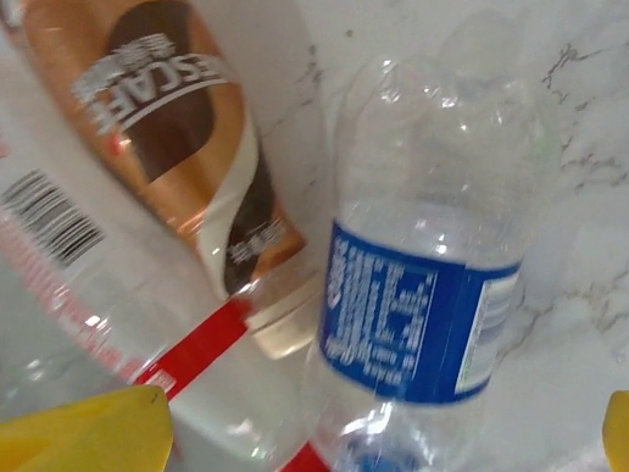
(1) if the gripper stays where it is, does the brown bottle have to go left to line up with it?
[a] Yes
[b] No
Solution: b
(2) Moving the blue label toward the brown bottle: is that a move to the left or to the right in this view?
[a] left
[b] right
Solution: a
(3) Assuming the brown bottle stays put, should the blue label be carried down or up in the picture to reach it?
[a] down
[b] up
Solution: b
